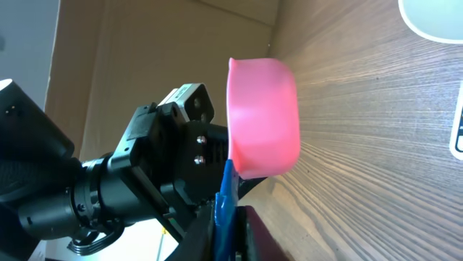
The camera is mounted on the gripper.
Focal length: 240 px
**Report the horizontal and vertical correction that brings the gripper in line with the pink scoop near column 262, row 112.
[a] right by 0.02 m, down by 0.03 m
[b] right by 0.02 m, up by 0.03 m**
[b] right by 0.02 m, up by 0.03 m

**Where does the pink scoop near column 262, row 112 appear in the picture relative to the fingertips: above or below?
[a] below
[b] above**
[b] above

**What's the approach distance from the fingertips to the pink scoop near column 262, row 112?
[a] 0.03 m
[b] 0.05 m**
[a] 0.03 m

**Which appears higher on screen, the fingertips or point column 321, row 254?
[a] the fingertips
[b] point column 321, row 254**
[a] the fingertips

